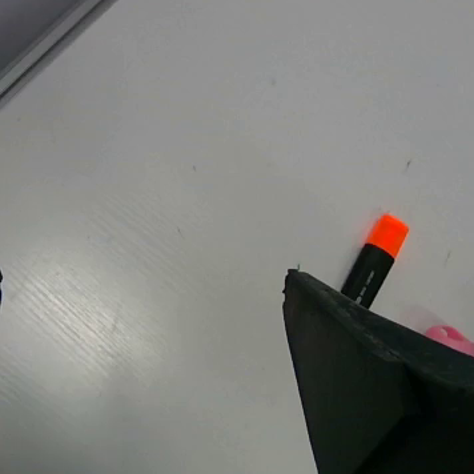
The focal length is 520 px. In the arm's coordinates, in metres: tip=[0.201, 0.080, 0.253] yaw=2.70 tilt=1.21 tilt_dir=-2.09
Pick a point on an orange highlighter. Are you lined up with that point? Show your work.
Orange highlighter: pixel (368, 274)
Going straight down, the gripper lands at: (91, 348)
Offset right in the image ≈ 0.214 m
Offset up in the image ≈ 0.059 m
Image right, in the arm's axes = (cos(yaw), sin(yaw)) = (cos(2.70), sin(2.70)) = (-0.904, 0.427)
Image up, in the arm's axes = (-sin(yaw), cos(yaw)) = (-0.427, -0.904)
Move = offset right × image right + offset up × image up = 0.214 × (-0.904, 0.427) + 0.059 × (-0.427, -0.904) = (-0.219, 0.038) m
Goal = tip + move = (0.201, 0.080) + (-0.219, 0.038) = (-0.018, 0.118) m
Length of the move = √((-0.219)² + 0.038²) = 0.222 m
Lined up (within 0.02 m)? 0.222 ≥ 0.02, so no
